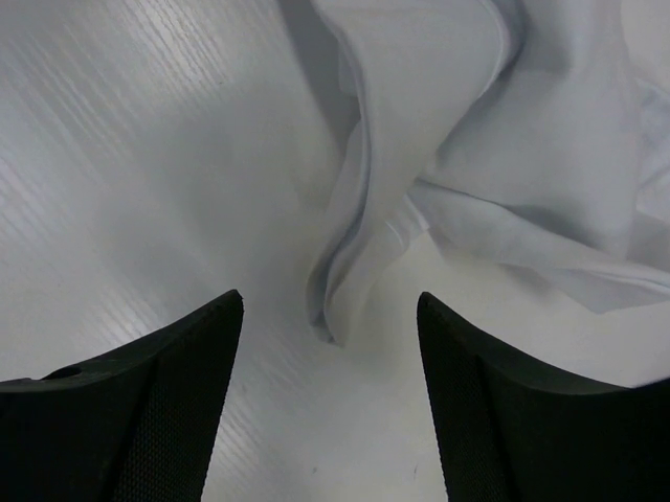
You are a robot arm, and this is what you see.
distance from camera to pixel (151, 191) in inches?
7.0 inches.

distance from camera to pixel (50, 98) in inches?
6.2 inches.

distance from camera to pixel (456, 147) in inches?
6.7 inches.

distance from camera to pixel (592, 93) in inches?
5.9 inches.

